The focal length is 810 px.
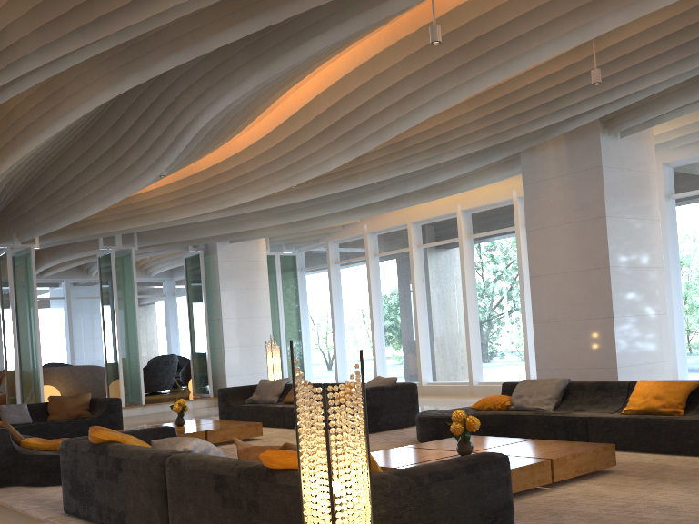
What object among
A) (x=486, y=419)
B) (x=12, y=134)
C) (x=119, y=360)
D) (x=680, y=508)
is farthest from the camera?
(x=119, y=360)

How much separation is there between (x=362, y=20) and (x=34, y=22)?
2431 mm

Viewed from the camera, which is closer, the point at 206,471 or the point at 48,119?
the point at 206,471

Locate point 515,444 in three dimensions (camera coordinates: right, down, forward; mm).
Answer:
(1380, 1512, 6559)

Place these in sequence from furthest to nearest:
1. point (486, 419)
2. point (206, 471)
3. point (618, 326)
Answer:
point (618, 326), point (486, 419), point (206, 471)

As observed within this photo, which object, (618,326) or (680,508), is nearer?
(680,508)

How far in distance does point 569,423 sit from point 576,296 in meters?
3.04

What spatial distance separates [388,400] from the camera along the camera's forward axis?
1012 centimetres

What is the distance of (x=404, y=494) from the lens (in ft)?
11.0

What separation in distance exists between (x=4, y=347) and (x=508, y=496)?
14.1m

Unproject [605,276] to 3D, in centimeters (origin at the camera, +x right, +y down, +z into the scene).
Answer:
(318, 18, 996)

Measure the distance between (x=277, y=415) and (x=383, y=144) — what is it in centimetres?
410

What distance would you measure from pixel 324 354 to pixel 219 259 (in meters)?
3.45

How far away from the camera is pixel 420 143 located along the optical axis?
10988 mm

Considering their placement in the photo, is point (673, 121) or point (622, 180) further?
point (673, 121)

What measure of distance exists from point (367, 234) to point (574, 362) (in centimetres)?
776

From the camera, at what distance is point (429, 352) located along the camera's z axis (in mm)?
16160

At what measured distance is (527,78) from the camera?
8.92 meters

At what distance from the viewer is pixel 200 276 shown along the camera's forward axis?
57.9 feet

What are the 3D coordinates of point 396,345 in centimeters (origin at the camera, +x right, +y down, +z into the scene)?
(100, 177, 1693)

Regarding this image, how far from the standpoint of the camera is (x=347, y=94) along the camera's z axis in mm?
9244

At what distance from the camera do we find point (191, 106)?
8491mm

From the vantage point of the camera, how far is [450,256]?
15744 mm
